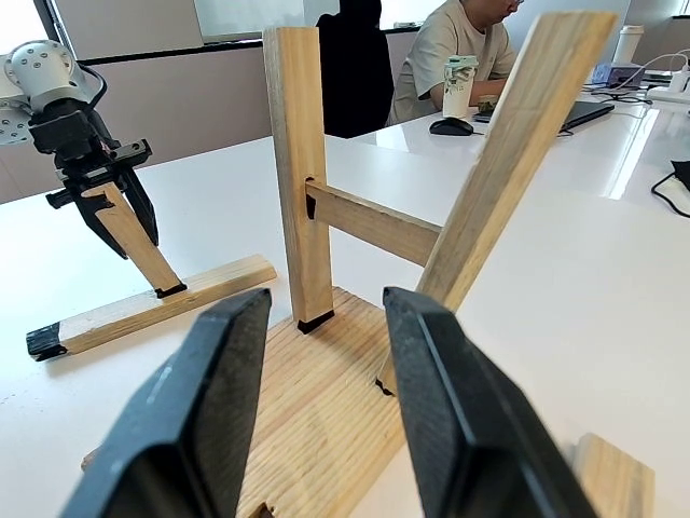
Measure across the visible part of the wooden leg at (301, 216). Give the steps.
Real size ≈ 20.4 cm
Endpoints: (290, 29), (309, 329)
Size in pixels = √((309 - 290)² + (329 - 29)²) = 301 px
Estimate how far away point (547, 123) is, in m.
0.119
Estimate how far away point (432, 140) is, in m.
0.789
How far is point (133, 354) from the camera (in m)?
0.296
